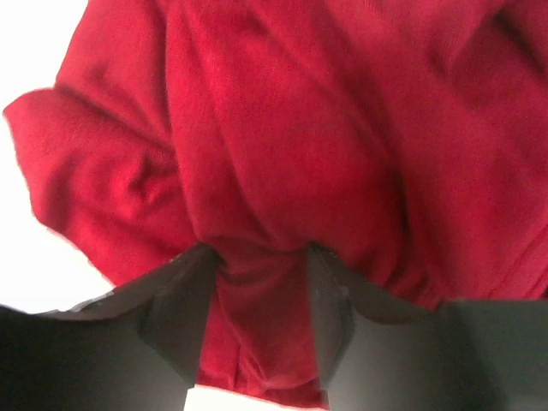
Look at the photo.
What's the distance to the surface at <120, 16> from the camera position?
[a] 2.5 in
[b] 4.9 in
b
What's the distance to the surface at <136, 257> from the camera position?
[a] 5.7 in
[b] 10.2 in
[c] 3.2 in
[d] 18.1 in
a
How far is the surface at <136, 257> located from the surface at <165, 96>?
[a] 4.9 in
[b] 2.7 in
b
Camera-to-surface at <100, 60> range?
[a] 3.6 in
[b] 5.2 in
b
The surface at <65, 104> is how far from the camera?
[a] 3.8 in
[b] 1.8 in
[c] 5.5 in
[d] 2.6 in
c
